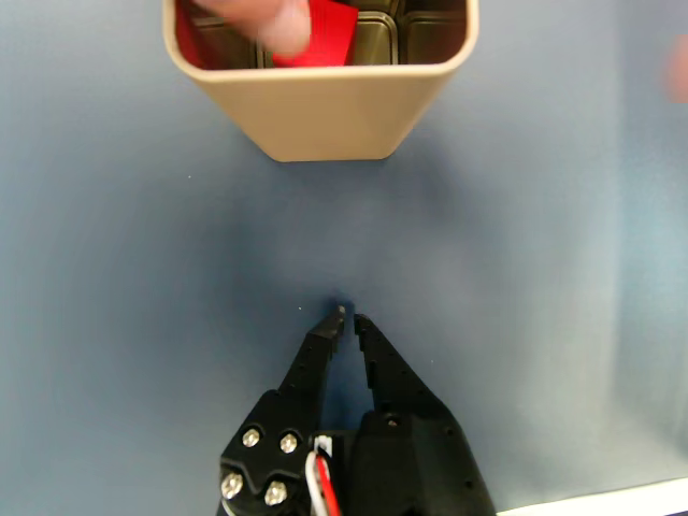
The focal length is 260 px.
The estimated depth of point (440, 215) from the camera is 15.6 centimeters.
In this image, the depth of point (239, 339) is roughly 15.7 centimeters.
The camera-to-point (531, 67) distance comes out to 15.4 centimeters.
